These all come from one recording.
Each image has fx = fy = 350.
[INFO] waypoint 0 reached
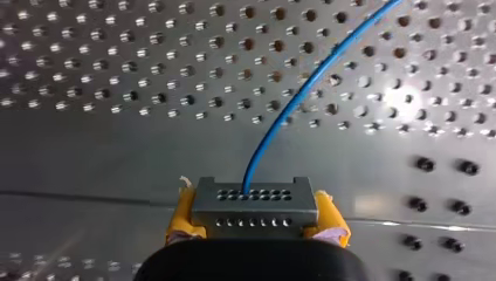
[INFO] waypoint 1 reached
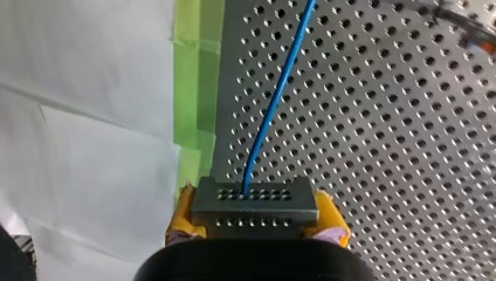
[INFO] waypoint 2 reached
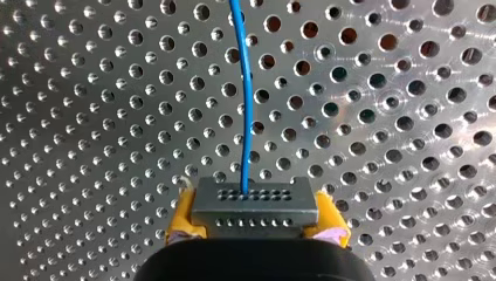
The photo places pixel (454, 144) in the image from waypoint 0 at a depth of 24.6 centimeters.
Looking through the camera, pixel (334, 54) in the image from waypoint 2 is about 18.9 centimeters away.
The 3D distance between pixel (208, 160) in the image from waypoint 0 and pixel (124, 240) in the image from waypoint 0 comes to 9.3 centimeters.
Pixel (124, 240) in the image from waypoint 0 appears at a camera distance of 27.4 centimeters.
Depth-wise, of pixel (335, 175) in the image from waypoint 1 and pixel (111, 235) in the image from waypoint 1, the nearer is pixel (335, 175) in the image from waypoint 1.
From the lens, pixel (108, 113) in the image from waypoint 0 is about 25.2 centimeters away.
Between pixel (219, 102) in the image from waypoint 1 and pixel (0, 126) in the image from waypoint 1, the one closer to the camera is pixel (219, 102) in the image from waypoint 1.
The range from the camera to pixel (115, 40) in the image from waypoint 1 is 37.9 centimeters.
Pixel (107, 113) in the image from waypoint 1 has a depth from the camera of 42.5 centimeters.
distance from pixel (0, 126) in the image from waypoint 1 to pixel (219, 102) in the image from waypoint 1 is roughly 32.7 centimeters
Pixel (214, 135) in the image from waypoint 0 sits 25.2 centimeters from the camera.
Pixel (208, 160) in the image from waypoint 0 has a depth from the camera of 25.6 centimeters.
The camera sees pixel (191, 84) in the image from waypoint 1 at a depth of 38.0 centimeters.
